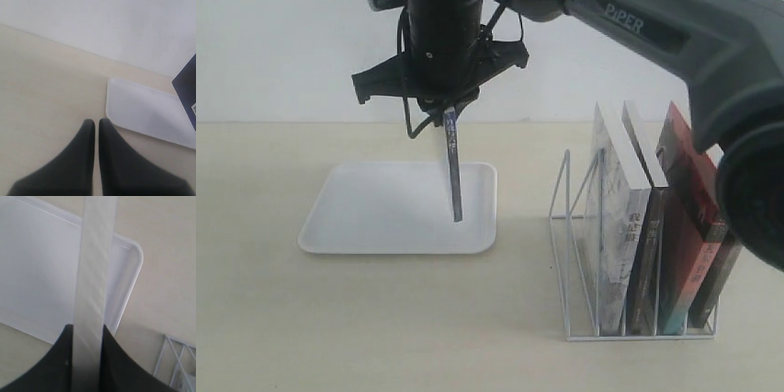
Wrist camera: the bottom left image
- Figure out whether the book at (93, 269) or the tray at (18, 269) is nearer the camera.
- the book
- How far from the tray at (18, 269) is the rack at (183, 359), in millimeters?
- 287 millimeters
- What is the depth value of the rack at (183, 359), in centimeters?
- 32.1 centimeters
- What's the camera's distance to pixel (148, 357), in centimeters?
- 31.5 centimeters
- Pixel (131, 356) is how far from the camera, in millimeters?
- 312 millimeters
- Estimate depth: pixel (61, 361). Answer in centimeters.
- 7.8 centimeters
